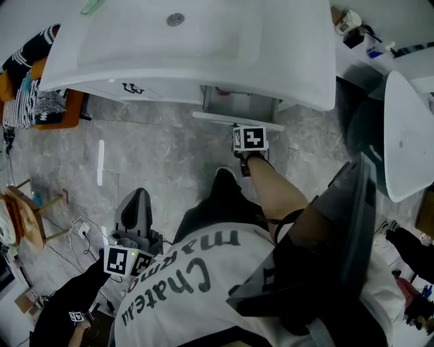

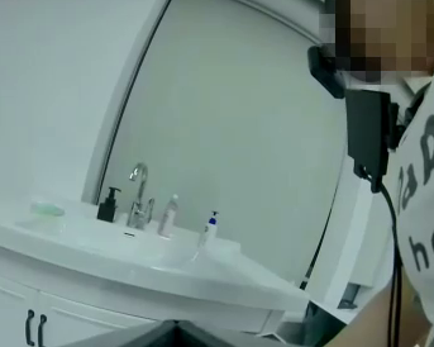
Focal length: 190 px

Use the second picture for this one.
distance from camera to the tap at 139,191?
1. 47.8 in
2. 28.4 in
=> 2. 28.4 in
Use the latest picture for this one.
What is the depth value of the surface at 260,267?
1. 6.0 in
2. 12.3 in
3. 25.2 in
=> 3. 25.2 in
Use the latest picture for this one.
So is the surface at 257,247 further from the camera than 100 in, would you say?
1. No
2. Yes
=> 1. No
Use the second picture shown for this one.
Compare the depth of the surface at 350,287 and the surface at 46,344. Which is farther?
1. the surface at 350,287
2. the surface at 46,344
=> 1. the surface at 350,287
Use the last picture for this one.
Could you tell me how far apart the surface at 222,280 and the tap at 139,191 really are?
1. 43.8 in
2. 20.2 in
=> 2. 20.2 in
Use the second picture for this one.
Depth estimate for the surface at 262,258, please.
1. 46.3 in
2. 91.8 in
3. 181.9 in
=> 1. 46.3 in
